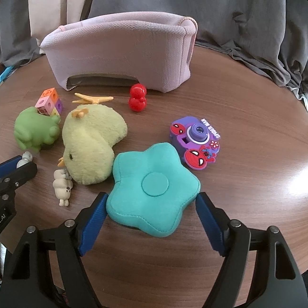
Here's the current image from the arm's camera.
Input: The basket seen at [121, 47] or the teal star cushion seen at [154, 184], farther from camera? Reply in plain English.
Output: The basket, by depth.
Input: Is the surface at [84, 103] nearer to the point the photo was taken from than the surface at [45, 79]? Write 1 for yes and 0 for no.
Output: 1
Input: Out of the surface at [117, 159] and the surface at [256, 126], which one is the farther away? Reply in plain English.
Output: I'd go with the surface at [256, 126].
Input: Given 500 mm, is the surface at [260, 111] nearer the camera than that? Write 1 for yes and 0 for no.
Output: 1
Input: The surface at [86, 44] is how far from the camera? A rough figure will do. Reply in plain English.
Output: Around 130 mm.
Input: What's the depth to the surface at [126, 190]? A rough figure will do. Reply in plain English.
Output: About 106 mm from the camera.
